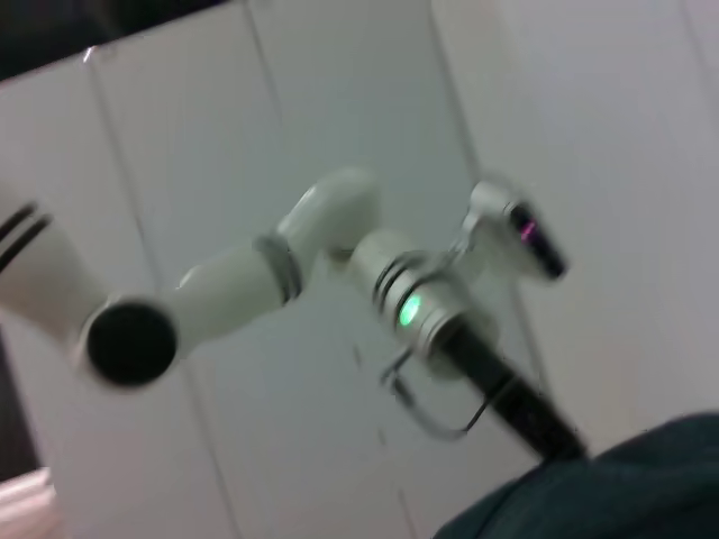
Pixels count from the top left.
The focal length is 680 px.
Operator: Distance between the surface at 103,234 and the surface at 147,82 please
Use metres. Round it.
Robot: 0.3
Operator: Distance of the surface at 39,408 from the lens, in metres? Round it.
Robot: 1.4
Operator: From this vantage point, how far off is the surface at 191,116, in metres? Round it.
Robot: 1.4
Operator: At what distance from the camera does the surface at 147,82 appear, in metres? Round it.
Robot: 1.4
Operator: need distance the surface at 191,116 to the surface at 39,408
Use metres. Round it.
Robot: 0.7
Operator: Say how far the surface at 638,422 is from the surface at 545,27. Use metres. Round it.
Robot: 0.6
